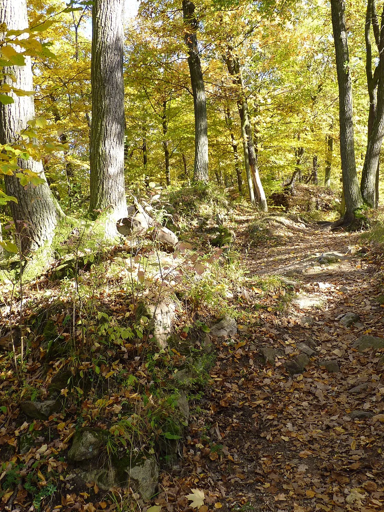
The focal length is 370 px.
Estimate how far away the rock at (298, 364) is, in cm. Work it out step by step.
Endpoints: (287, 371), (308, 357)
Real size ~ 33.4 cm
Size in pixels = sqrt((308 - 287)**2 + (371 - 357)**2) = 25 px
Distance from the camera = focal length * real size / size in pixels = 370 * 33.4 / 25 = 494.3 cm
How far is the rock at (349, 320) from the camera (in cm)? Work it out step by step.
Endpoints: (340, 324), (357, 314)
Real size ~ 28.7 cm
Size in pixels = sqrt((357 - 340)**2 + (324 - 314)**2) = 20 px
Distance from the camera = focal length * real size / size in pixels = 370 * 28.7 / 20 = 531.0 cm
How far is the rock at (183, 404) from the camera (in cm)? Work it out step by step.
Endpoints: (181, 390), (187, 422)
Real size ~ 35.0 cm
Size in pixels = sqrt((187 - 181)**2 + (422 - 390)**2) = 33 px
Distance from the camera = focal length * real size / size in pixels = 370 * 35.0 / 33 = 392.4 cm
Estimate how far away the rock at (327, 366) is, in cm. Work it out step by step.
Endpoints: (318, 365), (338, 364)
Real size ~ 25.2 cm
Size in pixels = sqrt((338 - 318)**2 + (365 - 364)**2) = 20 px
Distance from the camera = focal length * real size / size in pixels = 370 * 25.2 / 20 = 466.2 cm
